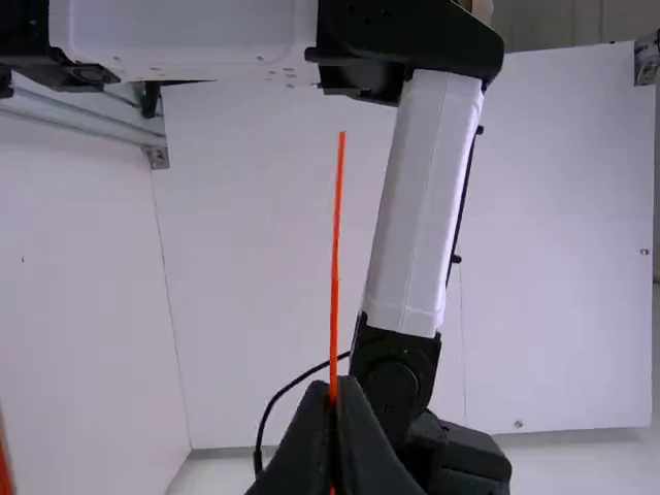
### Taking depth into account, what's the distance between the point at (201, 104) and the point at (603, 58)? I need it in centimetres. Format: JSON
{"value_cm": 76.8}

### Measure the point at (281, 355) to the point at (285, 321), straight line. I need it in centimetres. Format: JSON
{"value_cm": 7.6}

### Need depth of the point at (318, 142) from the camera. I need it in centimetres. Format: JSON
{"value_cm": 78.4}

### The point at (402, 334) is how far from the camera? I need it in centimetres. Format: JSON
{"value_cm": 26.6}

